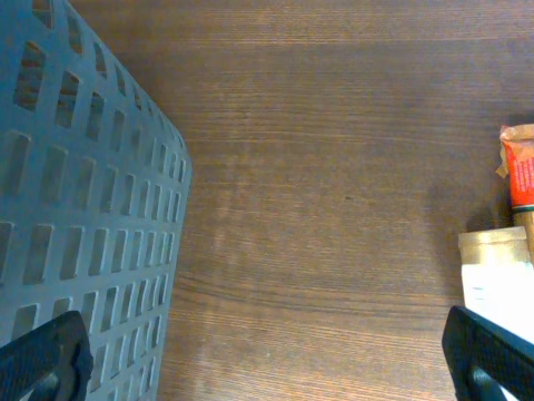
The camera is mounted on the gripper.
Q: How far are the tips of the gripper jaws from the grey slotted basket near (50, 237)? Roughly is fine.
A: The fingertips are 0.13 metres from the grey slotted basket near (50, 237).
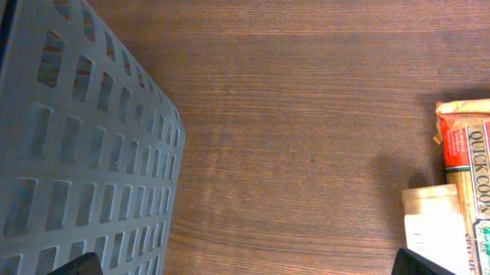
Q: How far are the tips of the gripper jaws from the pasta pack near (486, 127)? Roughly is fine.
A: The fingertips are 0.31 metres from the pasta pack near (486, 127).
